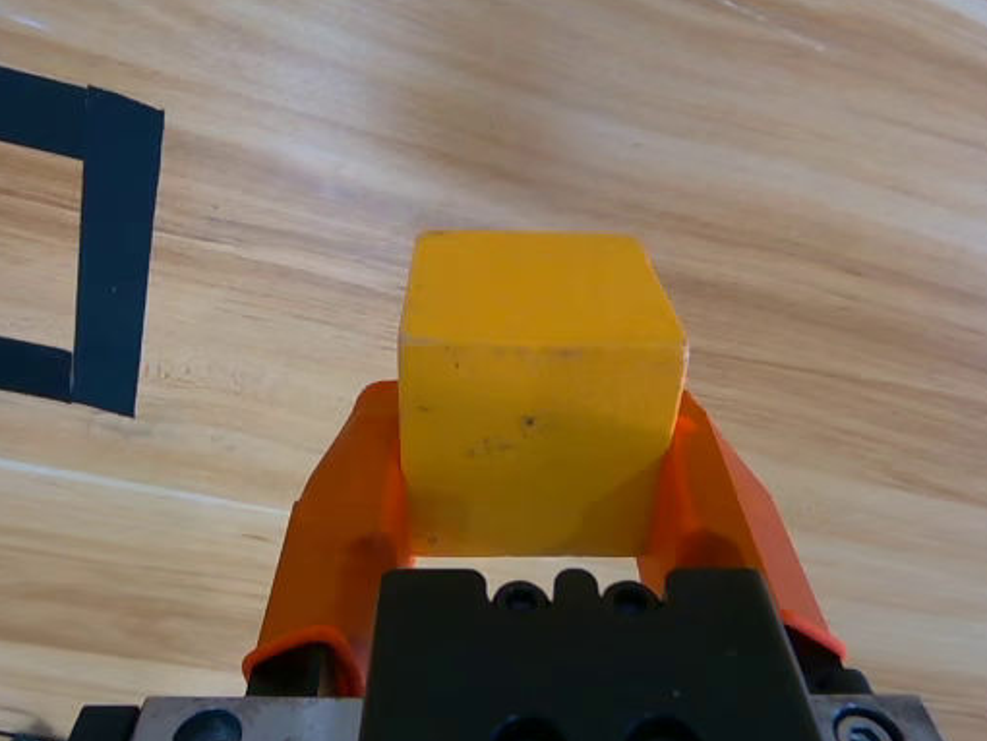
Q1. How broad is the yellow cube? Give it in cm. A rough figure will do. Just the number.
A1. 4

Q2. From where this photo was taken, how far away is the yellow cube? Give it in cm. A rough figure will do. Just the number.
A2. 11

